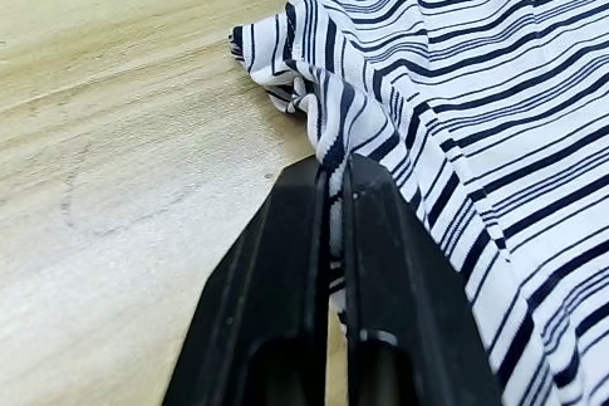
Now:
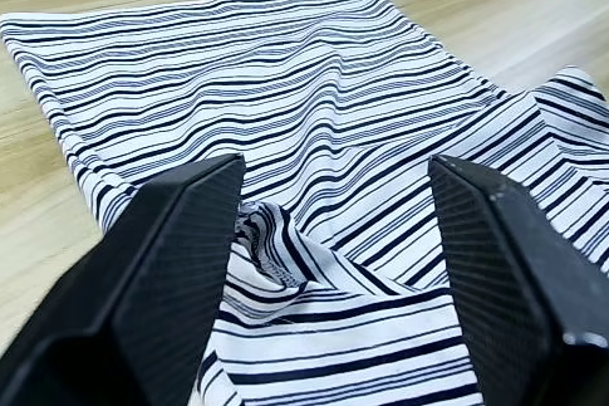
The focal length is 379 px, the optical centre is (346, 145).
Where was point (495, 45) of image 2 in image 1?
out of view
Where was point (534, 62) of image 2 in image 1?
out of view
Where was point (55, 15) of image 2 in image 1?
out of view
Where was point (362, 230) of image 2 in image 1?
[549, 1]
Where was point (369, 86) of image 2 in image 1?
out of view
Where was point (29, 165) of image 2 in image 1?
out of view
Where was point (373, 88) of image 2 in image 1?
out of view
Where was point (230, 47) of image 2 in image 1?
out of view
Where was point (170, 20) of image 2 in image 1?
out of view
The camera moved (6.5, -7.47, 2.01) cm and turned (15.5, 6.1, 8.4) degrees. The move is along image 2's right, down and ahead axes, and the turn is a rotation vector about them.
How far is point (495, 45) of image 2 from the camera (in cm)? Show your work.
Same point in image 1: out of view, so can't triangulate
Depth ≈ 36.0 cm
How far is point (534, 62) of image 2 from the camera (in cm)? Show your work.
Same point in image 1: out of view, so can't triangulate
Depth ≈ 35.2 cm
